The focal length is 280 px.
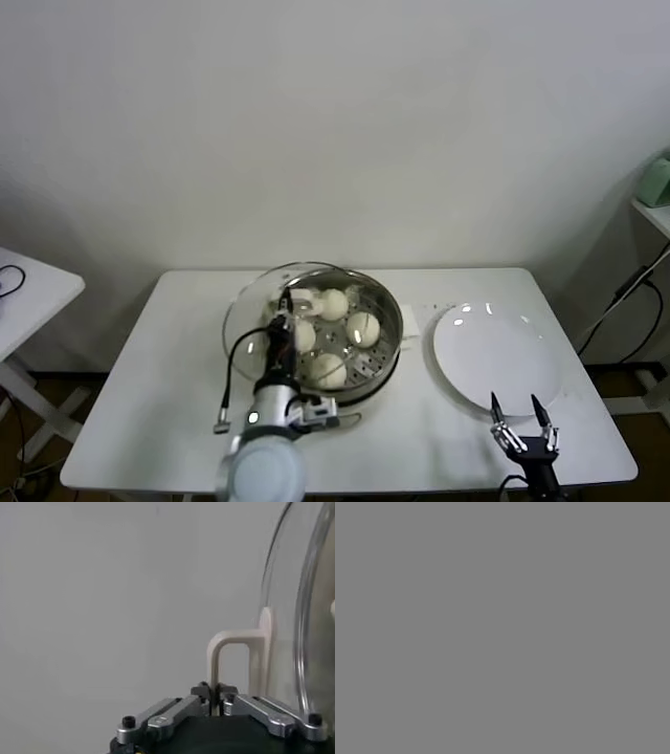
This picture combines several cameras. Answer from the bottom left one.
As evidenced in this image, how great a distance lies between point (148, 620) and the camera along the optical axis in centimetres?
59.5

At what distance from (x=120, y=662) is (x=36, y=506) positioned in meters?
0.359

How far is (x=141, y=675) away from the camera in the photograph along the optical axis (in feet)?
2.016

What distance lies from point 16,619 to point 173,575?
1.142ft

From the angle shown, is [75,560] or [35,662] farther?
[35,662]

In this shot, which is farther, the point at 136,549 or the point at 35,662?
the point at 35,662

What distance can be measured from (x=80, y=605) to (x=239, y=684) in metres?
0.375

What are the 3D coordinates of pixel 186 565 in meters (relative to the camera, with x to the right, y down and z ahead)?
(0.040, -0.126, 0.570)

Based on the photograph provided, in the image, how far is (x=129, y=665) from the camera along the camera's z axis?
614mm

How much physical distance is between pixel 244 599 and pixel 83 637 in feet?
1.146

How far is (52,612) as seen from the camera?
0.619 metres

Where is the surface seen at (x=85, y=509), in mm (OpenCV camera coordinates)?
(-164, -237, 578)

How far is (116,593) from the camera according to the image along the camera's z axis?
59.5 cm

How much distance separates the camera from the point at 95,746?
650mm

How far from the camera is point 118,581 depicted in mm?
590

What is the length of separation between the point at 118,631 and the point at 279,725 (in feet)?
1.605

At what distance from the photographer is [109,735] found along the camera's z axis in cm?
64.3

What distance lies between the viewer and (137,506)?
22.21 inches

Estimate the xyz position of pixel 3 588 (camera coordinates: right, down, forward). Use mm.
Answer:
(-341, -82, 625)

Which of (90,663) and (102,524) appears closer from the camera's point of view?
(102,524)

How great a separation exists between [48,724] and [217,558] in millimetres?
517
